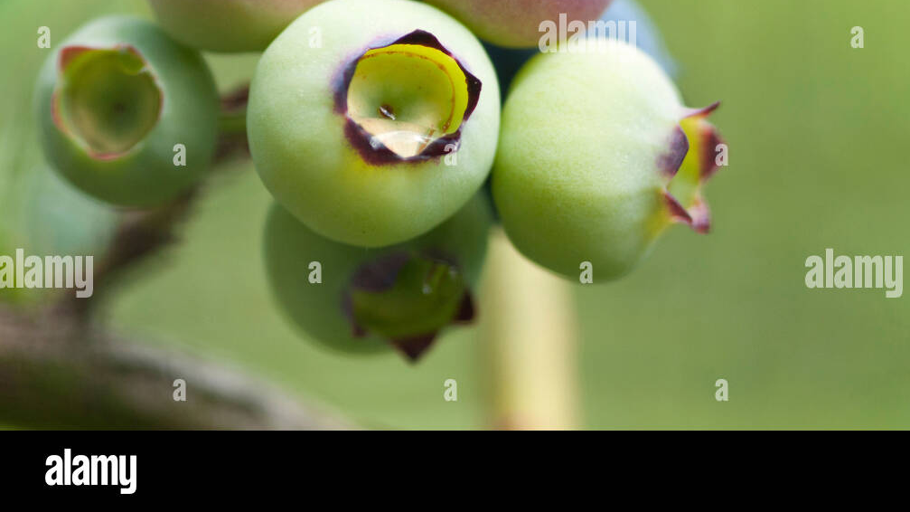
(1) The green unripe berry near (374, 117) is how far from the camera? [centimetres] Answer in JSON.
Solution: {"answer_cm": 7.1}
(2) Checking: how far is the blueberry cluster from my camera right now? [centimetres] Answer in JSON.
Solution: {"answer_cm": 7.0}
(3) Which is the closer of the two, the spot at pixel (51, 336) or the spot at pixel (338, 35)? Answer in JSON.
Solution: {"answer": "spot at pixel (338, 35)"}
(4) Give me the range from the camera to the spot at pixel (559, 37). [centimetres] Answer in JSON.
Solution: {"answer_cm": 7.9}
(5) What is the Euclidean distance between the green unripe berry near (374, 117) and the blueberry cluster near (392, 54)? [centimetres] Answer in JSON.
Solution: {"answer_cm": 0.3}
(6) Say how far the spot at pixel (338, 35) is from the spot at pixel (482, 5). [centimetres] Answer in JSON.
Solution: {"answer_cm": 0.8}
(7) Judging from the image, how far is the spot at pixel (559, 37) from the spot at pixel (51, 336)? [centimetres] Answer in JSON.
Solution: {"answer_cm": 3.6}
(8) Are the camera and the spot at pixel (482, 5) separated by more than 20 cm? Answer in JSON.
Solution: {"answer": false}
